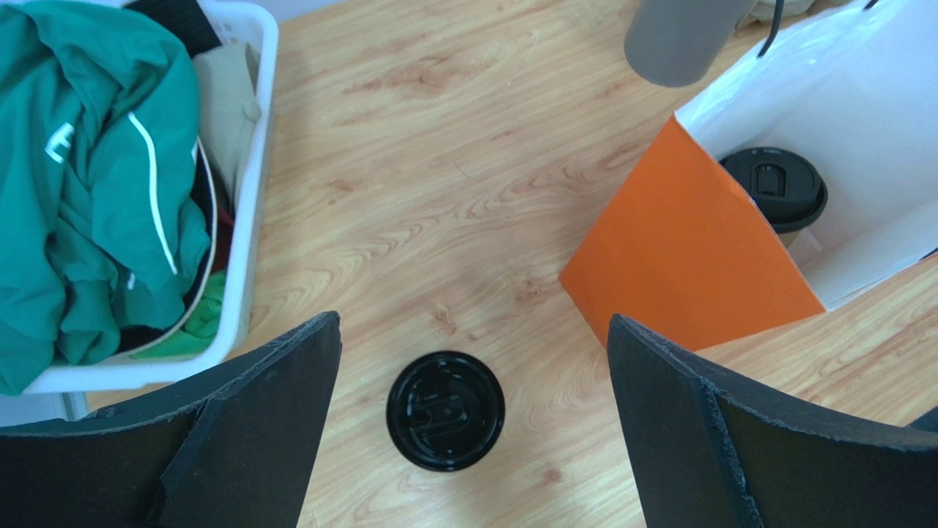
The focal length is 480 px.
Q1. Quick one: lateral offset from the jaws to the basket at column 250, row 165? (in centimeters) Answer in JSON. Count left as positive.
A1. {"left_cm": 19}

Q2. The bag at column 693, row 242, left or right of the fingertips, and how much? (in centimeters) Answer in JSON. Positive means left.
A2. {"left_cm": -12}

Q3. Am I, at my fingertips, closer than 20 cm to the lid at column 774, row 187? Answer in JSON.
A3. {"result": false}

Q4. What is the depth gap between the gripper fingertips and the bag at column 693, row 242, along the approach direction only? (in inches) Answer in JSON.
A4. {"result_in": 4}

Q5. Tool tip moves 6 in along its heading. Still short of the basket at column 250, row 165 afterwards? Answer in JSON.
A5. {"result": true}

